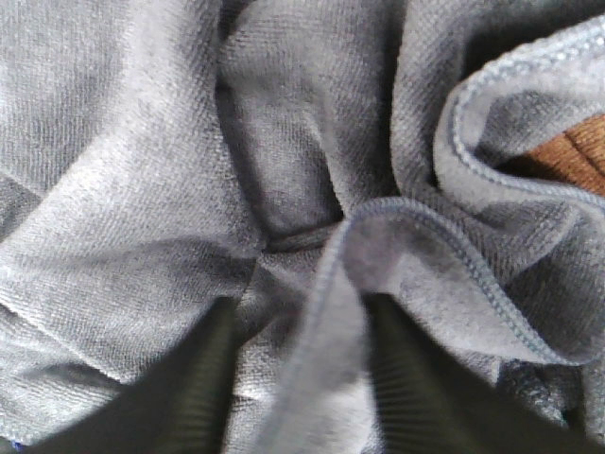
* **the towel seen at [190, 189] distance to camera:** 5.4 in
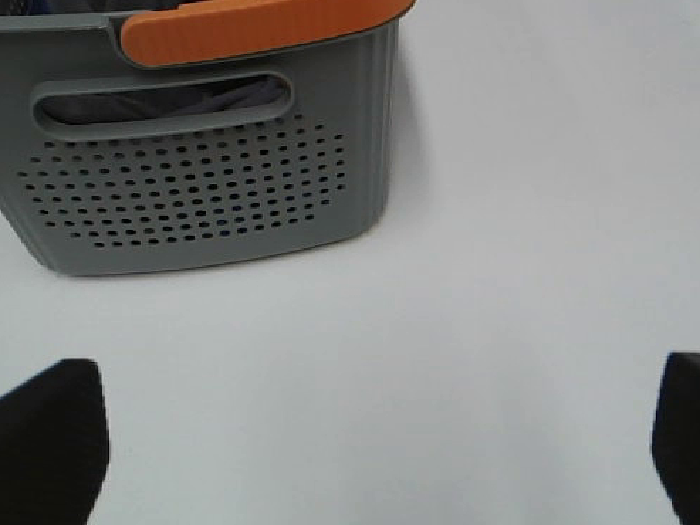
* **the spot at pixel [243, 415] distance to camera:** 15.3 in
